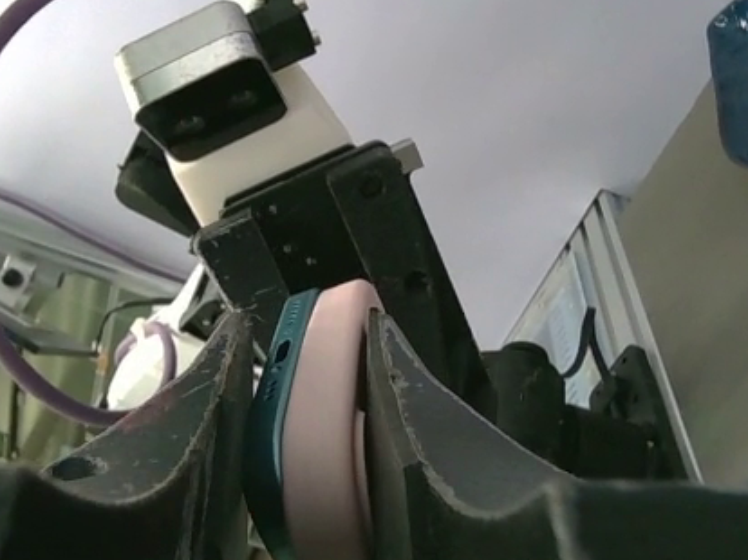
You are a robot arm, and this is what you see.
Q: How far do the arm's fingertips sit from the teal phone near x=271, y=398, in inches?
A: 1.4 in
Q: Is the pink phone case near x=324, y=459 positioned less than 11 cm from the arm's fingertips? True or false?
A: true
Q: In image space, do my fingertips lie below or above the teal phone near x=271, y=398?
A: above
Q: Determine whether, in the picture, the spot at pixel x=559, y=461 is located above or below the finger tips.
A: below
